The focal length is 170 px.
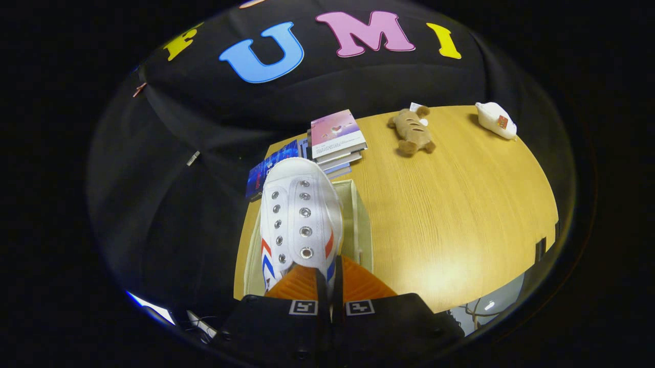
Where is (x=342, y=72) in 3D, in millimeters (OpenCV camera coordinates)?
(39, -536, 507)

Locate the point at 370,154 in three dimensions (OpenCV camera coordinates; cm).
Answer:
(12.7, -13.8, 53.2)

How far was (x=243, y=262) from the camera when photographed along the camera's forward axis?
455 millimetres

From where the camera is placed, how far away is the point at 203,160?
73.7 cm

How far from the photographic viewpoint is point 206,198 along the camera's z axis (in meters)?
0.719

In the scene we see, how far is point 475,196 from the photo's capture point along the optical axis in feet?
1.031

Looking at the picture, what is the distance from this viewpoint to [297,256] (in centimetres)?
12.1

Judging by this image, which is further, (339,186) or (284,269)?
(339,186)

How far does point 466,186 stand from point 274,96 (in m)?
0.796

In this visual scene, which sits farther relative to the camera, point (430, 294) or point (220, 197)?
point (220, 197)

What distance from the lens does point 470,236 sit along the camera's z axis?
27.2cm

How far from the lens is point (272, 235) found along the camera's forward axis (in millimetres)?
136

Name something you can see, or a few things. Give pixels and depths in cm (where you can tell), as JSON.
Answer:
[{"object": "brown plush toy", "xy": [413, 132], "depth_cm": 43.7}, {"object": "white shoe", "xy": [299, 214], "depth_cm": 13.8}, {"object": "dark blue book", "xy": [258, 179], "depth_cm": 58.2}, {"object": "open storage box", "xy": [358, 225]}, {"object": "light wooden table", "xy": [460, 214], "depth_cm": 31.1}]

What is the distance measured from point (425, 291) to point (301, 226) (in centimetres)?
32.3

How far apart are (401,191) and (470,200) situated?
0.195 meters

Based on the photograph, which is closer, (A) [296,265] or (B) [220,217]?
(A) [296,265]

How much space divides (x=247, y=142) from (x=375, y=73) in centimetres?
75.3

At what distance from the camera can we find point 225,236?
29.74 inches
